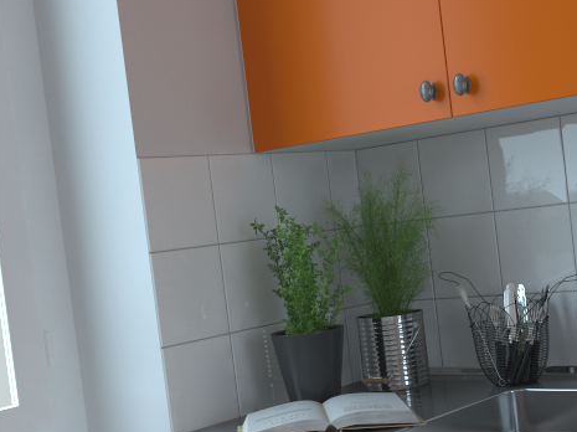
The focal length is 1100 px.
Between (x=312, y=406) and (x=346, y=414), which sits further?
(x=312, y=406)

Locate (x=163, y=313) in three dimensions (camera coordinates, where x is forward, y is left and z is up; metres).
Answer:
(2.18, 0.24, -0.19)

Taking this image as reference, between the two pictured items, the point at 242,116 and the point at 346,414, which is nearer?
the point at 346,414

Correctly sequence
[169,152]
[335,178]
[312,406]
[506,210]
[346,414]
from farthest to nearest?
[335,178] > [506,210] > [169,152] > [312,406] > [346,414]

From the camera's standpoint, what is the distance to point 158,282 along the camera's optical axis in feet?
7.14

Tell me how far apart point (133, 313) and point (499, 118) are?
0.83 m

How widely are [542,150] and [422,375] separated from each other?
21.8 inches

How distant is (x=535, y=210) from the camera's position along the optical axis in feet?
7.67

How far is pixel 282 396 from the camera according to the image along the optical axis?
94.3 inches

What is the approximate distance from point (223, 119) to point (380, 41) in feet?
1.33

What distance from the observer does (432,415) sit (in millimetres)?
2033

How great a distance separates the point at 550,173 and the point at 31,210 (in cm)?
108

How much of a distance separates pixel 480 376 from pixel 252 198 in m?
0.64

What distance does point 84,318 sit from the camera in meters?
2.32

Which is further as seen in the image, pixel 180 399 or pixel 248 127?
pixel 248 127

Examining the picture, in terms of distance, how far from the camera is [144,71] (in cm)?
221

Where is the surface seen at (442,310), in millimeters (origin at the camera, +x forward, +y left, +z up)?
(2522, -357, -220)

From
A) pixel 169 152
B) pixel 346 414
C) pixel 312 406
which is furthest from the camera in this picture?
pixel 169 152

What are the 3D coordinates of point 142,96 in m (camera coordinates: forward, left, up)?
(2.20, 0.28, 0.23)

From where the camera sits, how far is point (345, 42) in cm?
220

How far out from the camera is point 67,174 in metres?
2.33

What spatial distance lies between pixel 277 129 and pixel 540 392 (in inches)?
30.4

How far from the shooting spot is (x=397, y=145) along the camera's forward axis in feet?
8.45
